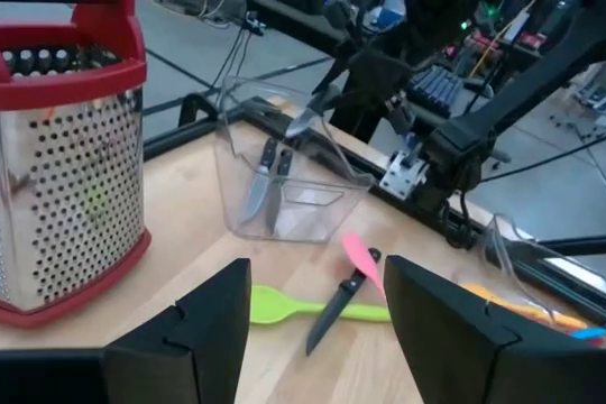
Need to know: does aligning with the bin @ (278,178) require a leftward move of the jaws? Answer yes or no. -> yes
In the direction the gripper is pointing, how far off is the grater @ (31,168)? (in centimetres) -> ~11.3 centimetres
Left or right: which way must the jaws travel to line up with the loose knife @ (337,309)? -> right
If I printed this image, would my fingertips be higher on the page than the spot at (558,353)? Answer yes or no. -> yes
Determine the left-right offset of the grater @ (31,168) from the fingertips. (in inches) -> left by 6.3 inches
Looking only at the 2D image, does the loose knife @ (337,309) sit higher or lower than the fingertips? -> lower
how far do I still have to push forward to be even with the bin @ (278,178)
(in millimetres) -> ~268 millimetres
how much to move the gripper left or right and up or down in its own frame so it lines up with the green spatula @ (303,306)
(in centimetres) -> right by 1.2 centimetres / down by 17.1 centimetres
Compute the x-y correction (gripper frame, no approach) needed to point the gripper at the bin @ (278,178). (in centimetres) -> left by 1.4 centimetres / down by 4.8 centimetres
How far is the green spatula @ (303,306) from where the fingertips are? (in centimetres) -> ~27.9 centimetres
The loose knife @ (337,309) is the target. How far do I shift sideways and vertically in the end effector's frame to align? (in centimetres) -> right by 4.8 centimetres / down by 17.8 centimetres
